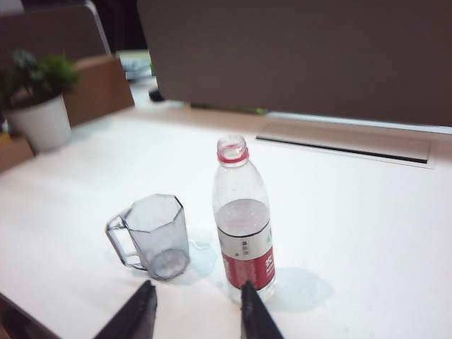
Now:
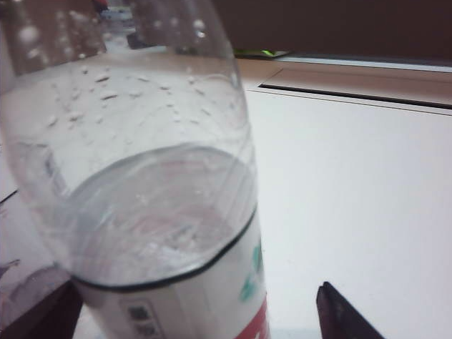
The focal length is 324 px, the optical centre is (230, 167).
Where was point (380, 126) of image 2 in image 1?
[328, 168]
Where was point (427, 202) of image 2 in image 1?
[345, 212]
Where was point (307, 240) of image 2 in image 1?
[287, 233]
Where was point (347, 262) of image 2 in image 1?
[306, 241]
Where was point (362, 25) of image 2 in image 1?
[319, 97]
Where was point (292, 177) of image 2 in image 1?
[279, 201]
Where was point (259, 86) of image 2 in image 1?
[256, 137]
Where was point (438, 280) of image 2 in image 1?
[344, 247]
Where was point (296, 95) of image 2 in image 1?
[279, 145]
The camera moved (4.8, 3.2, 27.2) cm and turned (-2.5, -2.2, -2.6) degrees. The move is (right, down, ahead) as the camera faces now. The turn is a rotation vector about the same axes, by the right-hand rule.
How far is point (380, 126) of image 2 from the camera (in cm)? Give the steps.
Same point in image 1: (328, 168)
Lens distortion: small
Without the rotation = (328, 168) rotated by (2.5, 2.2, 2.6) degrees = (342, 159)
Parallax in x = 342 - 380 = -38 px
Pixels from centre = 342 - 230 = 112 px
Depth = (focal length · move right - pixels from centre · move ahead) / parallax = (324 · 4.8 - 112 · 27.2) / (-38) = (1555.2 - 3046.4) / (-38) = -1491.2 / (-38) = 39.2 cm
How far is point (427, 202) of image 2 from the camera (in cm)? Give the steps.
Same point in image 1: (345, 212)
Lens distortion: small
Without the rotation = (345, 212) rotated by (2.5, 2.2, 2.6) degrees = (357, 204)
Parallax in x = 357 - 427 = -70 px
Pixels from centre = 357 - 230 = 127 px
Depth = (focal length · move right - pixels from centre · move ahead) / parallax = (324 · 4.8 - 127 · 27.2) / (-70) = (1555.2 - 3454.4) / (-70) = -1899.2 / (-70) = 27.1 cm
